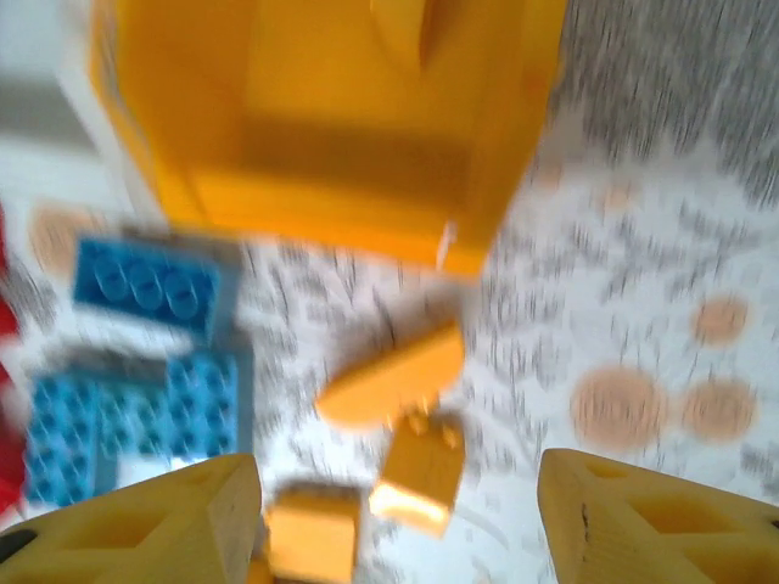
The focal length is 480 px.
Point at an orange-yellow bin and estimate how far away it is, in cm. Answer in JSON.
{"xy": [330, 135], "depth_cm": 20.0}
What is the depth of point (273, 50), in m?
0.20
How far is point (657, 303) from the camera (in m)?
0.20
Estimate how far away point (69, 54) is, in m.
0.13
